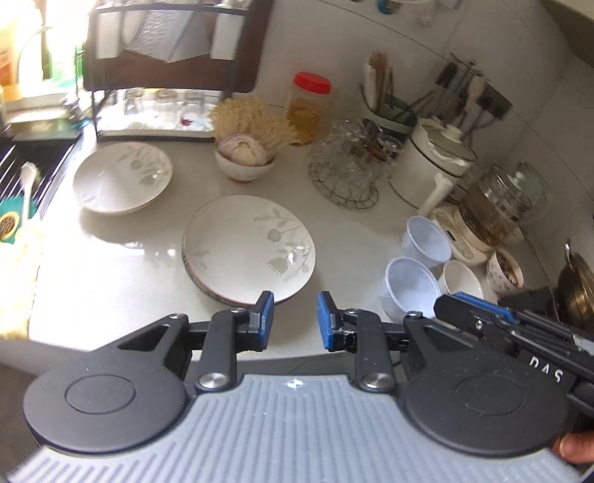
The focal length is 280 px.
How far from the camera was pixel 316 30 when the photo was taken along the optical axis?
52.4cm

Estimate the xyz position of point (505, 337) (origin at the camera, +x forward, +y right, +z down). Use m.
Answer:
(0.111, 0.114, 0.057)

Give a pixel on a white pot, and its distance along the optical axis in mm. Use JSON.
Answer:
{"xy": [434, 167], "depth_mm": 565}

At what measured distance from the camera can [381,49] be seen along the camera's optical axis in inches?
22.69

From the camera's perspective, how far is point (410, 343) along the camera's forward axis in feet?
0.27

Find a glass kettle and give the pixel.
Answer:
[498, 212]

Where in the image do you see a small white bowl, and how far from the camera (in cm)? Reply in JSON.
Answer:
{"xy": [462, 281], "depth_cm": 50.2}

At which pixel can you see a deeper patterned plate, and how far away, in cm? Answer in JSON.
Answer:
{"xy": [123, 178], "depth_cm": 42.4}

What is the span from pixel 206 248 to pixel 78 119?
0.49 m

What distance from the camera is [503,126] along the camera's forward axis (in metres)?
0.81

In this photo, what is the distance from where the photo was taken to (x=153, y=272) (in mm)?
343

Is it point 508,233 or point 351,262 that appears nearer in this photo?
point 351,262

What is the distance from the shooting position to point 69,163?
403mm

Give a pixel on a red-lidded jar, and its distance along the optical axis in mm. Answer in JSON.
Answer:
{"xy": [308, 108], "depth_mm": 605}

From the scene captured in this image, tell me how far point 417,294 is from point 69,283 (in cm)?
56.0

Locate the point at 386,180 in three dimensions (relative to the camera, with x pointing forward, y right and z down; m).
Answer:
(0.693, 0.237, -0.135)

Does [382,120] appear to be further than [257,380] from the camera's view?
Yes

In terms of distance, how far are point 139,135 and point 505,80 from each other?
1120 millimetres

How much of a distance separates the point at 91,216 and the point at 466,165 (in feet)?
2.43

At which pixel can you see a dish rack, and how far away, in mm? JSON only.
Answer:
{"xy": [163, 74], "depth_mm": 469}

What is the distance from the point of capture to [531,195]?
68.7cm

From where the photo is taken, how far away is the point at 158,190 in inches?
16.11

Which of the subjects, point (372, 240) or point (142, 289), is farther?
point (372, 240)
